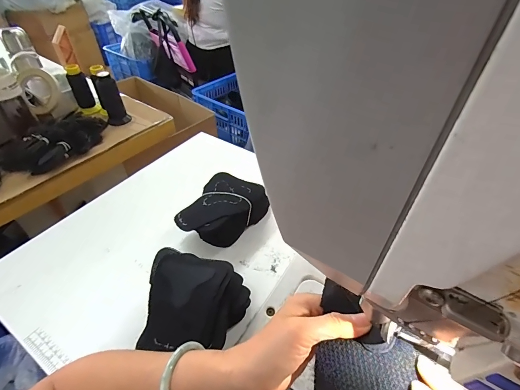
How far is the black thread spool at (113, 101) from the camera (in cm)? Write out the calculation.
Edge pixels: (98, 72), (122, 125)
Actual size ≈ 14.8 cm
Size in pixels = √((122 - 98)² + (125 - 72)²) = 58 px
Focal length ≈ 300 px
Depth = focal length × actual size / size in pixels = 300 × 14.8 / 58 = 76.6 cm
